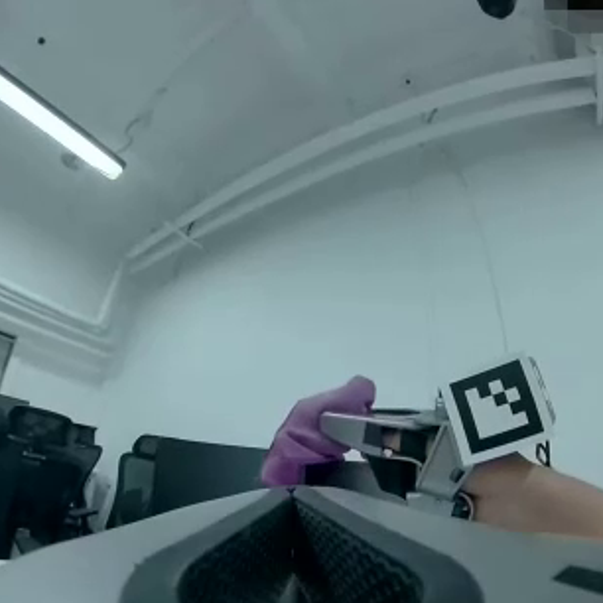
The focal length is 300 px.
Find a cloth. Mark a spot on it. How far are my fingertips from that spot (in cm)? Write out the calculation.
Where the fingertips would meet: at (312, 479), depth ≈ 11.0 cm
Cloth: at (300, 446), depth ≈ 29.2 cm
Forward = object depth - fingertip depth = 29.2 - 11.0 = 18.2 cm
Right of the fingertips ≈ 0.0 cm
Down from the fingertips ≈ 5.1 cm
Straight-line distance = √(forward² + right² + down²) = √(18.2² + 0.0² + 5.1²) = 18.9 cm
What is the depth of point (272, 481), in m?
0.286
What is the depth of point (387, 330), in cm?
146.8
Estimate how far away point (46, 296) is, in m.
2.525
